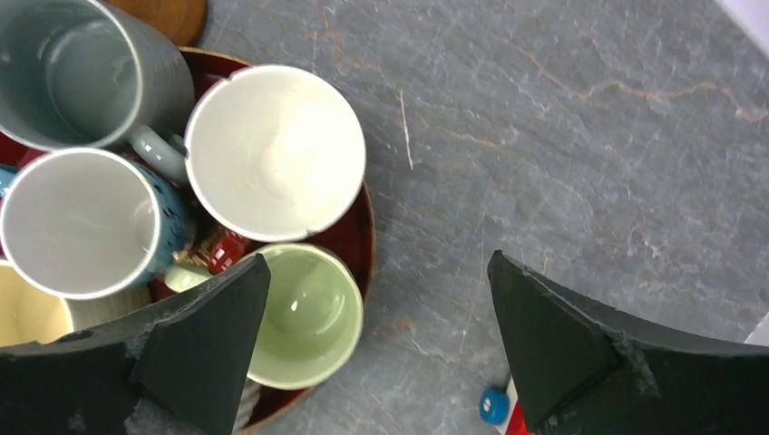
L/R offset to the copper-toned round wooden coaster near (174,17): left: 16.8 centimetres
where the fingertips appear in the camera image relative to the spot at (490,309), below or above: above
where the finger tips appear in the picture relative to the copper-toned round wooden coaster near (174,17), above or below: below
